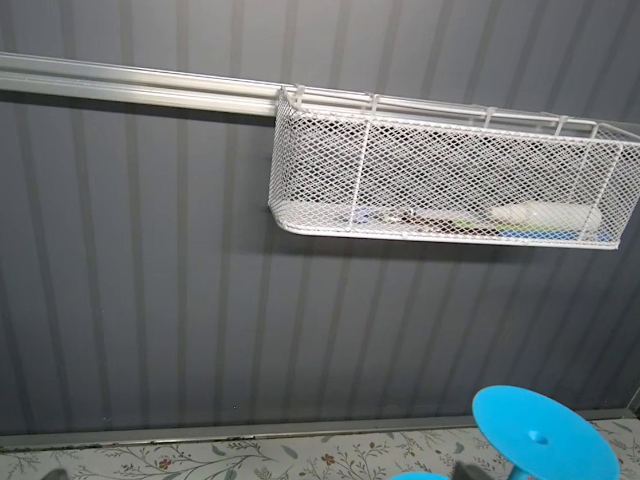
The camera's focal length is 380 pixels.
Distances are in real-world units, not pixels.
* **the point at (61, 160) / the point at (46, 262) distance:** 124 millimeters.
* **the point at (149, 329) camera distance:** 507 millimeters.
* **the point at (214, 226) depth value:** 480 millimeters.
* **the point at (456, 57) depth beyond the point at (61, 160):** 87 millimeters.
